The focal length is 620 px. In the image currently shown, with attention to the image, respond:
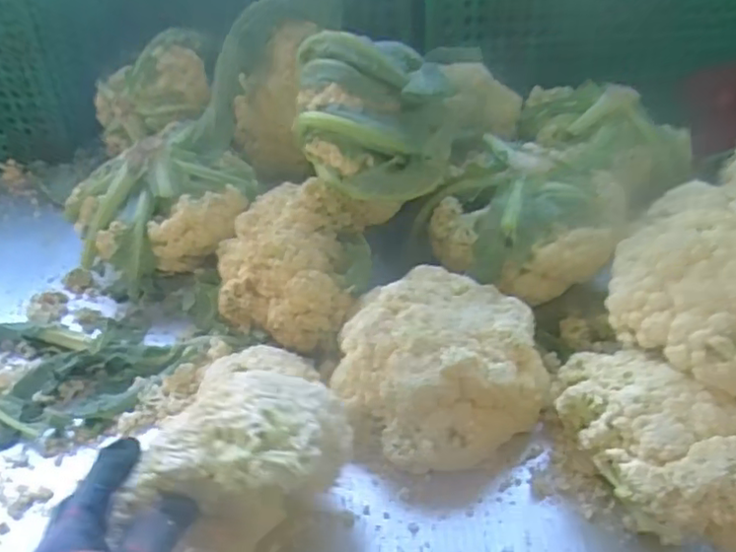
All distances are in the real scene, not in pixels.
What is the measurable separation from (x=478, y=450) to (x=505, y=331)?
3.93 inches

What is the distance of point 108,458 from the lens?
0.378 meters

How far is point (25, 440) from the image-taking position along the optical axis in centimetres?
57.0

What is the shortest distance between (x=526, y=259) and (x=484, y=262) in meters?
0.040

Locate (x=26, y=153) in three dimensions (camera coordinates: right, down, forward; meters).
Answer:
(-0.492, -0.177, 0.891)

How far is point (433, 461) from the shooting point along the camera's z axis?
1.631ft

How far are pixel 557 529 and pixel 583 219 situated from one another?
279mm

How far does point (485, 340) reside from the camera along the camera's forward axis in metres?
0.511

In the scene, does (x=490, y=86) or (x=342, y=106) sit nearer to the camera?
(x=342, y=106)

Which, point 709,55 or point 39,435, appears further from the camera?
point 709,55

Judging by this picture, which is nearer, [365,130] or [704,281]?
[704,281]

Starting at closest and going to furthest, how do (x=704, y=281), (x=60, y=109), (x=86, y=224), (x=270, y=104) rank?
1. (x=704, y=281)
2. (x=86, y=224)
3. (x=270, y=104)
4. (x=60, y=109)

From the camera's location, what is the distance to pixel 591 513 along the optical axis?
48.7cm

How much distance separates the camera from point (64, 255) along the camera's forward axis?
76.2cm

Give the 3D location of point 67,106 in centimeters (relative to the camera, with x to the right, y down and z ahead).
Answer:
(-42.4, -23.9, 87.5)

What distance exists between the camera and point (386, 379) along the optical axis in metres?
0.501

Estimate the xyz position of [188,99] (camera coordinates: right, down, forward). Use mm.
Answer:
(-228, -225, 788)

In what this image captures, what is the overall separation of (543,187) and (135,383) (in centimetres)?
43.6

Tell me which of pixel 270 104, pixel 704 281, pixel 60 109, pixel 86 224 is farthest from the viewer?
pixel 60 109

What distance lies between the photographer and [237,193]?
2.200ft

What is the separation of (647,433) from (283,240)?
33.1cm

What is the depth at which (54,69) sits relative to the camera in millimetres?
841

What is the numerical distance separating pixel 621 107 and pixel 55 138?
0.759 meters
